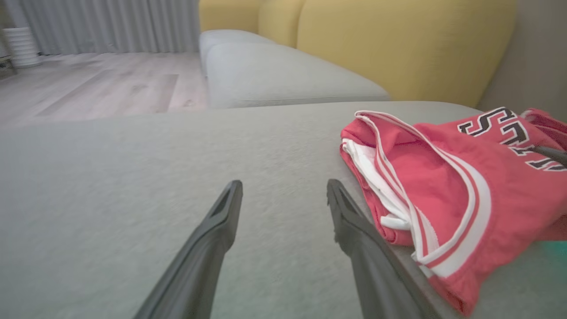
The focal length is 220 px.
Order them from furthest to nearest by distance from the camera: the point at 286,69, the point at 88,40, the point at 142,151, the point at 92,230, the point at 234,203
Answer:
the point at 88,40, the point at 286,69, the point at 142,151, the point at 92,230, the point at 234,203

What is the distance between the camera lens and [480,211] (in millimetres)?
152

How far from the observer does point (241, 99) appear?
56.8 centimetres

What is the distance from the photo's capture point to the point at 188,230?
16.1cm

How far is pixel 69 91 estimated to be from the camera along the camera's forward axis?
4.898ft

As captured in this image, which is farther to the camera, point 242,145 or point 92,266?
point 242,145

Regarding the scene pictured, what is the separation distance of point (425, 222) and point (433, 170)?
0.06 meters

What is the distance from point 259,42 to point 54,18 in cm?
297.4

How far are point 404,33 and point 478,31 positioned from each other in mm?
202

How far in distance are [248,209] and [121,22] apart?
3.74 m

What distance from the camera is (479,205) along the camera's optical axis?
0.15m

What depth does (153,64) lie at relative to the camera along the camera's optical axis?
2333 millimetres

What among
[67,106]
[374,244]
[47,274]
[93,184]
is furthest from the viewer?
[67,106]

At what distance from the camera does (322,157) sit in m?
0.25

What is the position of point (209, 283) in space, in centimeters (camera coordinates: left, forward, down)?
(2.4, 7.0, 3.7)

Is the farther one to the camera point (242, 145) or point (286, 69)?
point (286, 69)

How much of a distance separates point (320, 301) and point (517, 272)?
0.17m

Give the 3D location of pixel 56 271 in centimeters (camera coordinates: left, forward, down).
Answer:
(14.7, 13.1, 6.5)

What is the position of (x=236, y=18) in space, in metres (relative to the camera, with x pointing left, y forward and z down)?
(0.520, 2.330, -1.673)

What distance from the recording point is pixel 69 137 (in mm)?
265

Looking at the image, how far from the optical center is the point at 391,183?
0.609ft

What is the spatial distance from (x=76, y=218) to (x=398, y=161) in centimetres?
28.5

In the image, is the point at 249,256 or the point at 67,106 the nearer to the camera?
the point at 249,256
